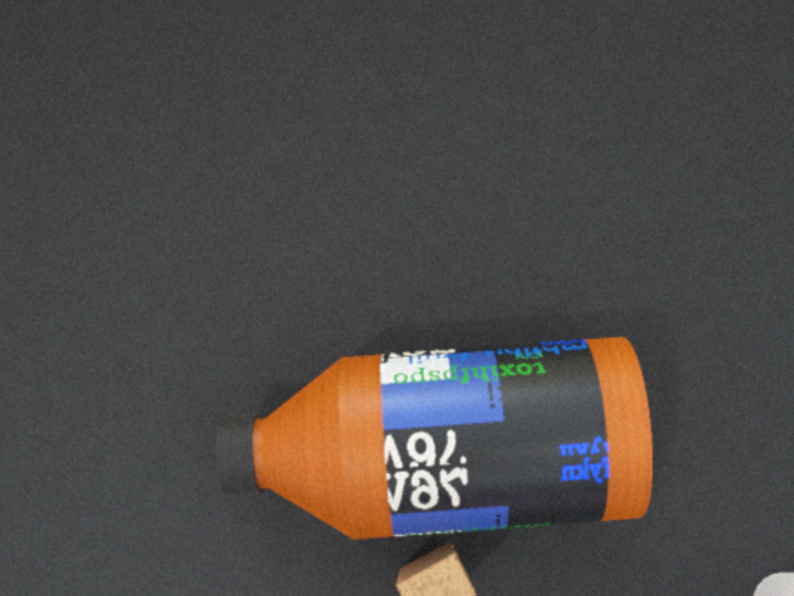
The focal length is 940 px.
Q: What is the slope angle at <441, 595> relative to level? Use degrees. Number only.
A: 0
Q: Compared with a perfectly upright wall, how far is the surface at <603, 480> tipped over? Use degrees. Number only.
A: 57
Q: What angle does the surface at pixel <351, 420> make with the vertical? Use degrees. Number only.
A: 76
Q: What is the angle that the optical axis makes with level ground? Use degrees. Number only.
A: 79
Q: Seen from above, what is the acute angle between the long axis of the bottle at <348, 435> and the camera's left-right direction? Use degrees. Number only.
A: 4
